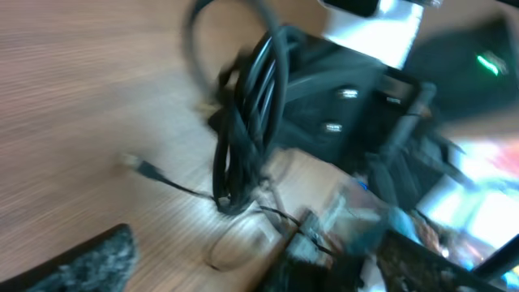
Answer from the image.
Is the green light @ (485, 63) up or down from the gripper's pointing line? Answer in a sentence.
In the end effector's frame, the vertical direction toward the green light @ (485, 63) is up.
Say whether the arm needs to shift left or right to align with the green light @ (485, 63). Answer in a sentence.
To reach the green light @ (485, 63), the hand has to go right.
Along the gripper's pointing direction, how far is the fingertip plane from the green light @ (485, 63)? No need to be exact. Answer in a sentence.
Counting only the direction the gripper points, the green light @ (485, 63) is ahead of the jaw tips by 4 inches.
